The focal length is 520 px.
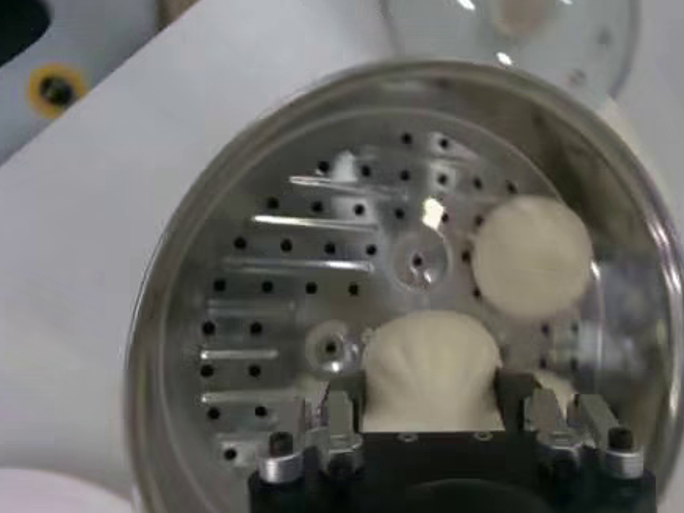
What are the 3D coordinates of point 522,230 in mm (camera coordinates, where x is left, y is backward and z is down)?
(-106, -294, -15)

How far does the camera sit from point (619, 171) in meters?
0.266

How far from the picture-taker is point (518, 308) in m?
0.301

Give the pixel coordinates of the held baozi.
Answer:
(434,373)

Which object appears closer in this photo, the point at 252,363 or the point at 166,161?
the point at 252,363

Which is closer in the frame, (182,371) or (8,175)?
(182,371)

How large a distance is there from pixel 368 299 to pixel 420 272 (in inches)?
1.41

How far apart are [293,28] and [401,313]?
27.5 cm

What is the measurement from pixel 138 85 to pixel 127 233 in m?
0.114

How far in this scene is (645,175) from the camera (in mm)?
264

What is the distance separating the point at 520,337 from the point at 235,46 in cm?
31.9

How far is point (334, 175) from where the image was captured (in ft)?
0.980

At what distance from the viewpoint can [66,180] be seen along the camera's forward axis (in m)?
0.407

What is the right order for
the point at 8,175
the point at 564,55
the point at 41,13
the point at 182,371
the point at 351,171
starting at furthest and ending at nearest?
the point at 41,13, the point at 564,55, the point at 8,175, the point at 351,171, the point at 182,371

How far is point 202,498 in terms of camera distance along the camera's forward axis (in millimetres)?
263

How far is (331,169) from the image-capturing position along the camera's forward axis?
11.74 inches

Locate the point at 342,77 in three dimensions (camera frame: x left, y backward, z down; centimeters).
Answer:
(-0.1, -22.5, -7.7)

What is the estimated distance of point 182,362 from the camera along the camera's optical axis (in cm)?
27.2
